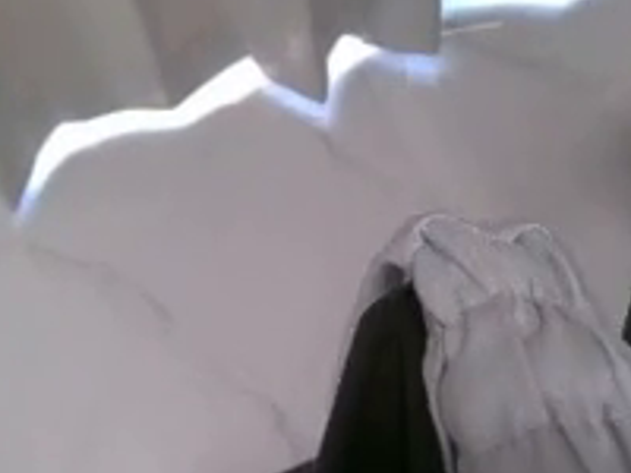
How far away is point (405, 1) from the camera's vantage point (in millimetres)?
1363

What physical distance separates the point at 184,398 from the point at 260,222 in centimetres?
26.2

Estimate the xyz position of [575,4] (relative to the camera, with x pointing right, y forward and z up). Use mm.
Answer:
(376, 1487, 329)

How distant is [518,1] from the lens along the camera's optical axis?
147.8 cm

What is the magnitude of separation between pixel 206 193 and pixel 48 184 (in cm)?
21.4

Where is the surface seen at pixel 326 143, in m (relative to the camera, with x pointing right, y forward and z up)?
(0.018, 1.371, 0.120)

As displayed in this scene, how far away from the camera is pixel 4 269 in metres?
1.291

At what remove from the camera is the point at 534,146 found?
1.329 m

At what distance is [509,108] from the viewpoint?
137.7 cm

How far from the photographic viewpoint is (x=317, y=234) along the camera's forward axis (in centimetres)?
127.6

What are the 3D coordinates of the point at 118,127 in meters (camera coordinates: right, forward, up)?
(-0.261, 1.402, 0.142)

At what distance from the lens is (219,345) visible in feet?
3.892

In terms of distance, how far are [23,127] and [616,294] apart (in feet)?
2.499

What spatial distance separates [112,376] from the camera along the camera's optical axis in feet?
3.863

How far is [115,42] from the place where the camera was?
1307 millimetres

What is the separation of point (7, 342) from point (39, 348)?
4.1 cm
